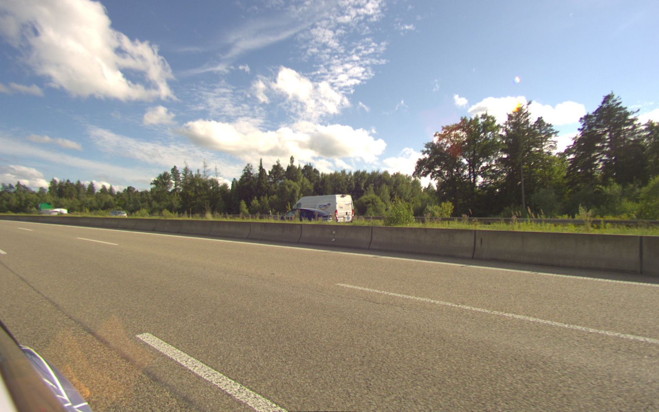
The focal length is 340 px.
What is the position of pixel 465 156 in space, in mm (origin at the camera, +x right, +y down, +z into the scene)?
(27624, -9268, 67025)

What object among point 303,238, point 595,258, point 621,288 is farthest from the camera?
point 303,238

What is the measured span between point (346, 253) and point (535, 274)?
5.34 m

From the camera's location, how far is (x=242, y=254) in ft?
36.1

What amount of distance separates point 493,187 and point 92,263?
6875 centimetres

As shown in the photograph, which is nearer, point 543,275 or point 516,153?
point 543,275

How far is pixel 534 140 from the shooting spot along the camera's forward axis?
62.0m

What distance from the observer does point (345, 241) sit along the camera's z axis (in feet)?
41.6

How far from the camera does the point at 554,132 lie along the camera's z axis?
222ft

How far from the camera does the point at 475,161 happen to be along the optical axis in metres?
66.7

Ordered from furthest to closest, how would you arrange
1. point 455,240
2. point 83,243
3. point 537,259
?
point 83,243, point 455,240, point 537,259

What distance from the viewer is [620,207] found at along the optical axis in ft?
137

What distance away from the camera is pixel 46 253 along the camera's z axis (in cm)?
1204

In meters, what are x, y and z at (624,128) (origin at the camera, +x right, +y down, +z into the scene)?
(51.19, -12.68, 58.36)

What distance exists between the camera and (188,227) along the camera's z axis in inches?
808

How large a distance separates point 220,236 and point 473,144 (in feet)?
209

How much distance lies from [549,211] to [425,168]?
23607mm

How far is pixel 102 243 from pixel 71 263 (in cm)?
634

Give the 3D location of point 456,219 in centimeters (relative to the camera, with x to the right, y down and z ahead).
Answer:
(412, 45, 1067)

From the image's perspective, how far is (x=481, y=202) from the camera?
224ft

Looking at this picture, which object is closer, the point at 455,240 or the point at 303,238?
the point at 455,240

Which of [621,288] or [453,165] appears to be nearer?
[621,288]

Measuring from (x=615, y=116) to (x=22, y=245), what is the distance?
73220mm
